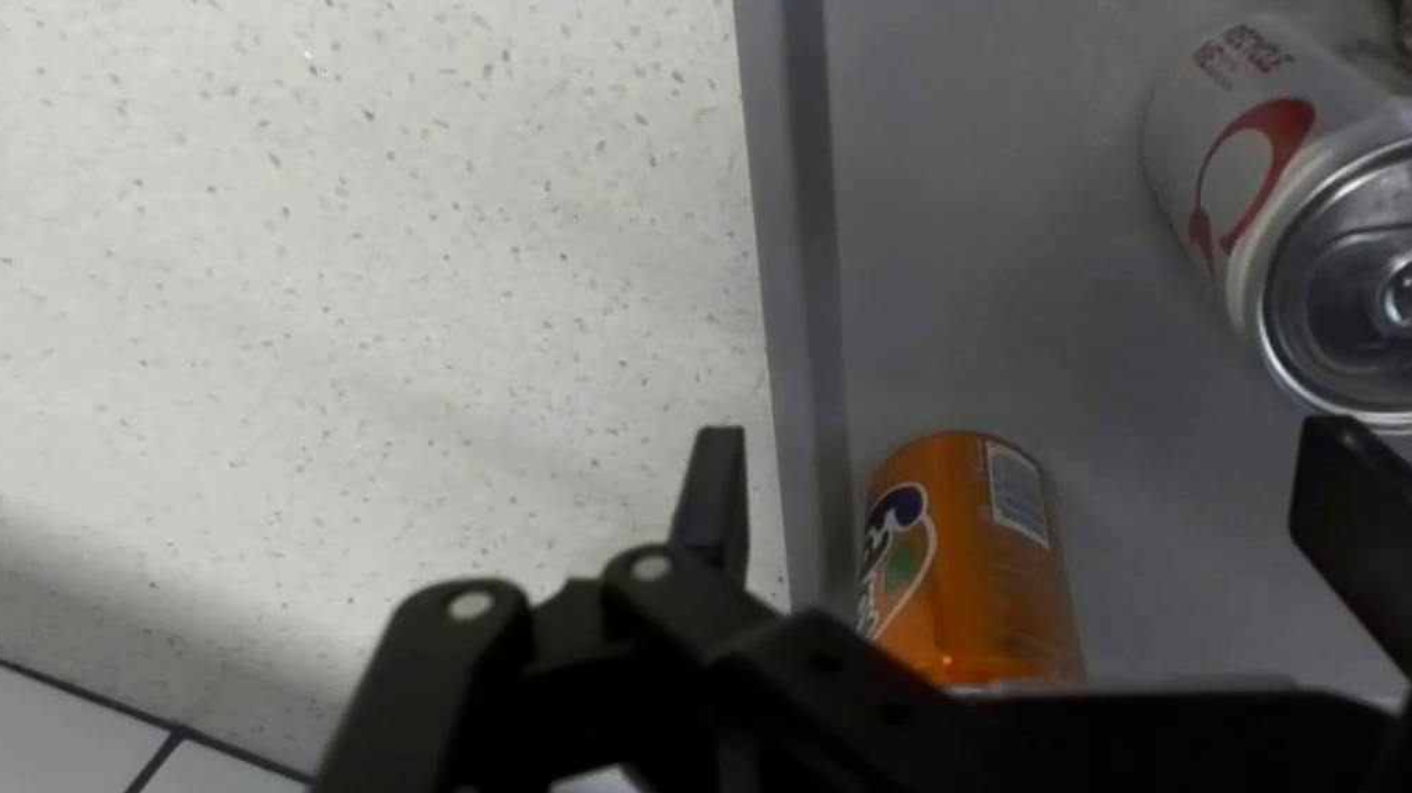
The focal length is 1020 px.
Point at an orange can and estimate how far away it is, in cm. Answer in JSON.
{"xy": [966, 611], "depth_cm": 23.9}
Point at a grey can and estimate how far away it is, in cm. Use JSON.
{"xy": [1388, 223], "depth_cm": 16.4}
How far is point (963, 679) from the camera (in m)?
0.22
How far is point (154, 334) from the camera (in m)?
0.32
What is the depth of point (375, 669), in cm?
9.6
